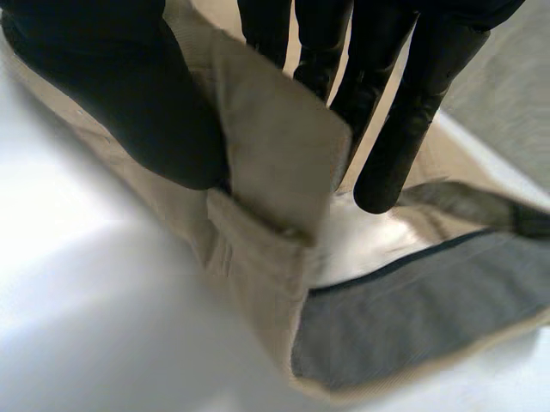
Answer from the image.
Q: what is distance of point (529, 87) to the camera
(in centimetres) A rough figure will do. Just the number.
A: 57
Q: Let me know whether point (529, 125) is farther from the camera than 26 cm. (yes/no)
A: yes
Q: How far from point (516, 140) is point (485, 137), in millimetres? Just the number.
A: 48
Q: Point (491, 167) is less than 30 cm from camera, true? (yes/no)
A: no
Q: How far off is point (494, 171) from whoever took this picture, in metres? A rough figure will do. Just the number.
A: 0.55
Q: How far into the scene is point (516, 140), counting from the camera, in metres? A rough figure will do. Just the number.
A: 0.60
